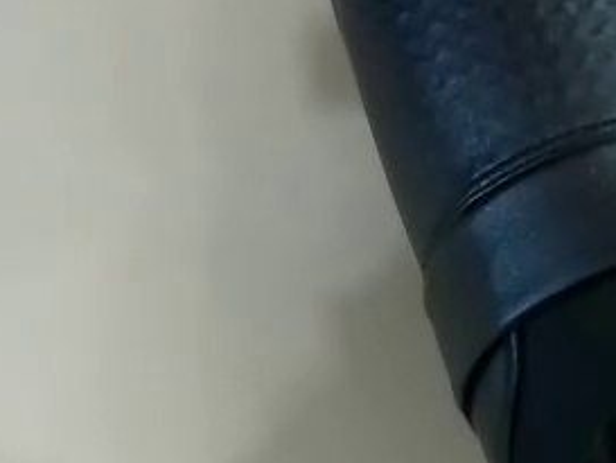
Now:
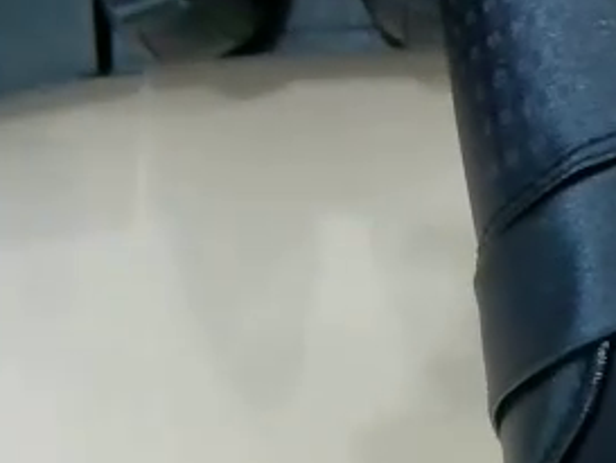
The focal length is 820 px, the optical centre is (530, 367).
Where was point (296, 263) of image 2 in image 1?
out of view
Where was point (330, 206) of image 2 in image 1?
out of view
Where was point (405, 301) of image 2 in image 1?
out of view
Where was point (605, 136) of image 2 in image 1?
moved
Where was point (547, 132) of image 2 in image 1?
moved
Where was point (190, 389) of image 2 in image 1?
out of view
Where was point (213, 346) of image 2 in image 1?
out of view
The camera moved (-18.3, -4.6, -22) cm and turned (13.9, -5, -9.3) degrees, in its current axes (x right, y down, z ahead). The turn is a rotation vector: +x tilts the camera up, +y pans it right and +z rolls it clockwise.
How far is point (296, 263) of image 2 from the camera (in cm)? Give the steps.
Match in image 1: out of view, so can't triangulate
Depth by eye ~ 40.2 cm
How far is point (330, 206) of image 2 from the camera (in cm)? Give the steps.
Match in image 1: out of view, so can't triangulate
Depth by eye ~ 40.1 cm
